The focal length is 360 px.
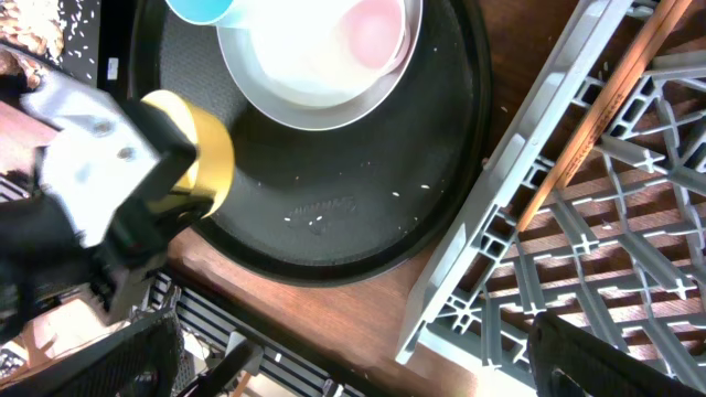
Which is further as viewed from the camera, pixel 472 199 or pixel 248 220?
pixel 248 220

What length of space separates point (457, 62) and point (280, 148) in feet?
0.601

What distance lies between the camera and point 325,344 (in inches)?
16.39

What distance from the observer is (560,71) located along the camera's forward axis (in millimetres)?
209

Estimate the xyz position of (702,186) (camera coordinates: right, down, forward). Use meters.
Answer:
(0.213, -0.006, 0.215)

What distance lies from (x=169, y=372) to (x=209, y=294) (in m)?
0.387

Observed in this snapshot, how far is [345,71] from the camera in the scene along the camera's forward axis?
12.53 inches

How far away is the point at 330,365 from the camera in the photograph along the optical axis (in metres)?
0.411

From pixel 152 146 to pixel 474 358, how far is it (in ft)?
0.992

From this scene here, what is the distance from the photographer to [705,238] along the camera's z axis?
0.806 feet

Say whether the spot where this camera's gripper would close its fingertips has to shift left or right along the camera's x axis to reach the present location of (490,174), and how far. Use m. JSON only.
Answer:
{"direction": "right", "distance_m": 0.100}

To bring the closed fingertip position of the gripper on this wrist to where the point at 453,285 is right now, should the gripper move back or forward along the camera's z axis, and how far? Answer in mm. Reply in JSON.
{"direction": "forward", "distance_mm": 139}

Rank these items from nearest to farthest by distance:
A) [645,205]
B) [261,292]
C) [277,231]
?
1. [645,205]
2. [277,231]
3. [261,292]

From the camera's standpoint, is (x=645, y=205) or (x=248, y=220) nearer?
(x=645, y=205)

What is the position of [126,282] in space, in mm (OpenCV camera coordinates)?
(-126, 48, 200)

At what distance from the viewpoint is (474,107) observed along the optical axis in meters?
0.286

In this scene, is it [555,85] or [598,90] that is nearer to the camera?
[555,85]

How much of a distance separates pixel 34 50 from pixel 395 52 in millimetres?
441

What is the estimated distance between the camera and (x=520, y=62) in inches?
10.76

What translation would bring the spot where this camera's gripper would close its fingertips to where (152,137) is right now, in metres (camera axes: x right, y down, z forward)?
(-0.099, -0.065, 0.084)

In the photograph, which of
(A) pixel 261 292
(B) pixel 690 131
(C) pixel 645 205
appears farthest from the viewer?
(A) pixel 261 292

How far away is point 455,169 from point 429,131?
3.9 centimetres

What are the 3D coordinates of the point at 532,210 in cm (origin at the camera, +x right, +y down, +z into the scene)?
(14.1, 1.0, 27.6)

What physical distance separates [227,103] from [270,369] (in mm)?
314

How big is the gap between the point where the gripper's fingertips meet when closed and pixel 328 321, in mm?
329

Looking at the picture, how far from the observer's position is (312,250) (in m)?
0.382

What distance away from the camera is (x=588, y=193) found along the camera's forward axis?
0.896 ft
